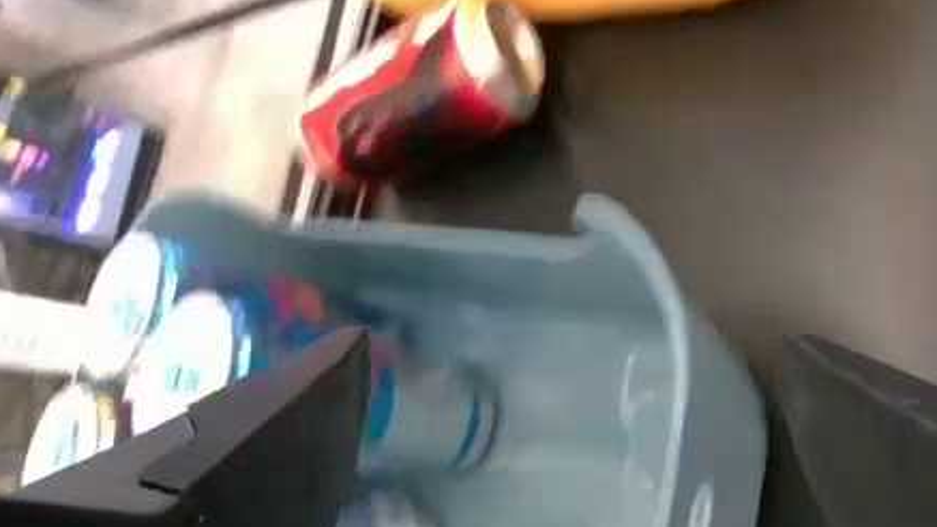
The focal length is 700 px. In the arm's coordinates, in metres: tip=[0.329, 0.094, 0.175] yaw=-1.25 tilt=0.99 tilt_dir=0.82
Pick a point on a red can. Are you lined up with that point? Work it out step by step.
Red can: at (438, 86)
Spot straight below the gripper: (694, 419)
Error right in the picture ≈ -0.117 m
Error up in the picture ≈ 0.172 m
Picture right, in the arm's axes = (cos(yaw), sin(yaw)) = (cos(-1.25), sin(-1.25)) = (0.315, -0.949)
Picture up, in the arm's axes = (-sin(yaw), cos(yaw)) = (0.949, 0.315)
Move = error right × picture right + error up × picture up = -0.117 × (0.315, -0.949) + 0.172 × (0.949, 0.315) = (0.126, 0.165) m
Target = tip + move = (0.329, 0.094) + (0.126, 0.165) = (0.455, 0.259) m
Distance to move = √(0.126² + 0.165²) = 0.208 m
Lined up (within 0.02 m)? 0.208 ≥ 0.02, so no
